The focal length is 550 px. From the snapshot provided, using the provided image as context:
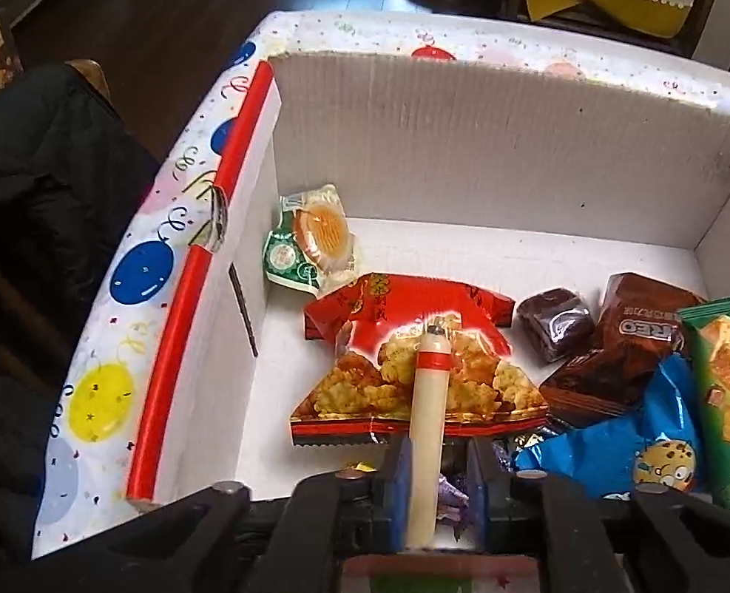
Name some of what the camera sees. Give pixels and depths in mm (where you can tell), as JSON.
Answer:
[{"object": "tan sausage stick", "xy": [426, 414]}, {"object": "blue cookie packet", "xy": [630, 452], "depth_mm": 188}, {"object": "cardboard box", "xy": [504, 148], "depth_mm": 286}, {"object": "green-and-orange packet", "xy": [308, 241], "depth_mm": 280}, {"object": "red chip bag", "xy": [406, 354], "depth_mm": 207}]

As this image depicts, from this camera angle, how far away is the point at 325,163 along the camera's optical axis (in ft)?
0.991

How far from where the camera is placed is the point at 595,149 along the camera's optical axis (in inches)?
11.00

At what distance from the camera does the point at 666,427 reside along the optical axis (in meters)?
0.184

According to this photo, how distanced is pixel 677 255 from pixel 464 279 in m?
0.152

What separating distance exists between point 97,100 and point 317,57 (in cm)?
32.3

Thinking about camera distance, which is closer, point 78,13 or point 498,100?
point 498,100

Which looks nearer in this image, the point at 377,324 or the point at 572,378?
the point at 377,324

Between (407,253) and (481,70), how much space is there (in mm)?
113

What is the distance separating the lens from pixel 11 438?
0.962 feet

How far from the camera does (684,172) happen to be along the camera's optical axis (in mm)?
281

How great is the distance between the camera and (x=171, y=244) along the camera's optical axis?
320mm

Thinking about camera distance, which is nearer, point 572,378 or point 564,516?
point 564,516

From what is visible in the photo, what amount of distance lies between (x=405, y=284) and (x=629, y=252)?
0.182m

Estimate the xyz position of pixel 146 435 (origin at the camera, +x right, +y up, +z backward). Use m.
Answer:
(-0.062, -0.038, -0.143)

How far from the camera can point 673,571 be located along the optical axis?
6.1 centimetres

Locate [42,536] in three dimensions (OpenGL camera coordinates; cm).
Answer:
(-16.0, -11.2, -21.7)

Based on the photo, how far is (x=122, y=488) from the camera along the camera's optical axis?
23.4cm
